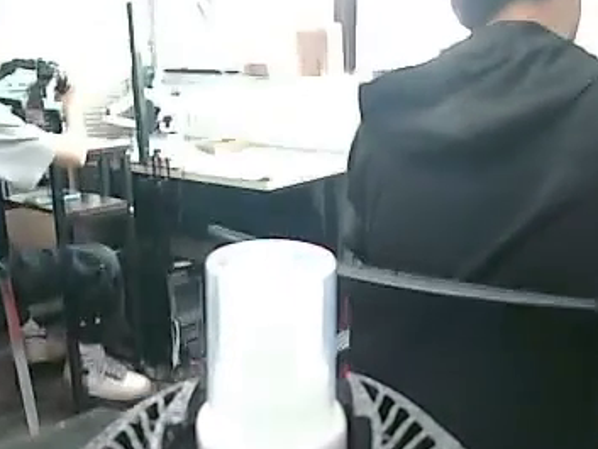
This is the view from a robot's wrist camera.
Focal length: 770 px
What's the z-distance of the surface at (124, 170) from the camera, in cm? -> 244.4 centimetres
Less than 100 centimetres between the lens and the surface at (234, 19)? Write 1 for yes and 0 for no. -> 0
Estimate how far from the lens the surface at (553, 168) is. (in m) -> 0.803 metres
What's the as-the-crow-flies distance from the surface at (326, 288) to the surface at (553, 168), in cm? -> 73.6 centimetres
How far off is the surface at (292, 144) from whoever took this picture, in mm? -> 2699 millimetres
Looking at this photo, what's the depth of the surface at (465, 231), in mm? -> 851 millimetres
